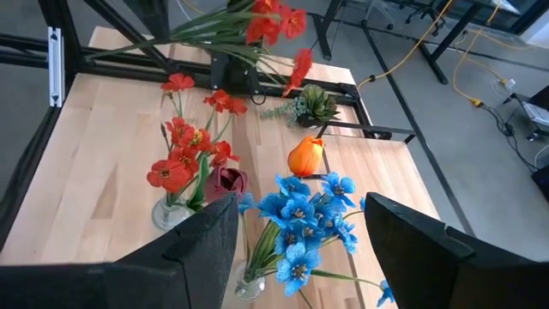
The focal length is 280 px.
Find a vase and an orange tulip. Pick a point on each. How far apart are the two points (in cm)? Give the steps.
Vase: at (168, 215), depth ≈ 40.1 cm
Orange tulip: at (305, 154), depth ≈ 28.2 cm
Difference across the image ≈ 20.7 cm
Depth difference = 40.1 - 28.2 = 11.9 cm
Straight-line distance = √(difference across the image² + depth difference²) = √(20.7² + 11.9²) = 23.9 cm
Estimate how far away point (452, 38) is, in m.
2.999
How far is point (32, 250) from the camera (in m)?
0.417
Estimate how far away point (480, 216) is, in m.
1.972
